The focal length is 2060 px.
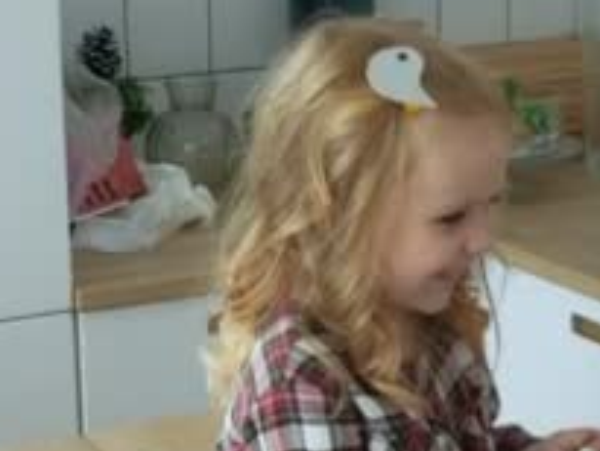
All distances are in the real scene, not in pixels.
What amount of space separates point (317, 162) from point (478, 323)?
216 millimetres

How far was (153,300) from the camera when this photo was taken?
2.88m

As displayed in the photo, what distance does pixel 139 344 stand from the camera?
2911 mm

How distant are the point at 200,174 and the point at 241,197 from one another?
1.60 metres

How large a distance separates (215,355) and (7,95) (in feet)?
4.15

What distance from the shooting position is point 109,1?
3168 mm

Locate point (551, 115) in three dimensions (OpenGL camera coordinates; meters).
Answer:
(0.40, 0.18, -3.31)

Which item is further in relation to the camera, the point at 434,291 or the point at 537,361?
the point at 537,361

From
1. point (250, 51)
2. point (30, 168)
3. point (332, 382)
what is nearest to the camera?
point (332, 382)

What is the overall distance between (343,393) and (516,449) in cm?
23

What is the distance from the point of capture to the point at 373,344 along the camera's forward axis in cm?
149

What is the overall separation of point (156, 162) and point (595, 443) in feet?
5.47

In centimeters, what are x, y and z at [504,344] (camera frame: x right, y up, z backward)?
(29, -17, -288)

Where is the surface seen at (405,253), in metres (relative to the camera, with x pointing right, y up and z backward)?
(0.08, -0.02, -1.49)

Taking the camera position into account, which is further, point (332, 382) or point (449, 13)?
point (449, 13)

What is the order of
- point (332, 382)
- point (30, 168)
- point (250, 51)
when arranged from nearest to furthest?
point (332, 382)
point (30, 168)
point (250, 51)

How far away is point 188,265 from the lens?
2897 mm

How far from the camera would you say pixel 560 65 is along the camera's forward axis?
3.48 meters

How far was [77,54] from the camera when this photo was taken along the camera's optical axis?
312 centimetres

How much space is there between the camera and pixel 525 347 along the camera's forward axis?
284 centimetres

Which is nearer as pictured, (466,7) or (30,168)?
(30,168)

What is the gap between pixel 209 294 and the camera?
287 cm

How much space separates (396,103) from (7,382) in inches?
58.0
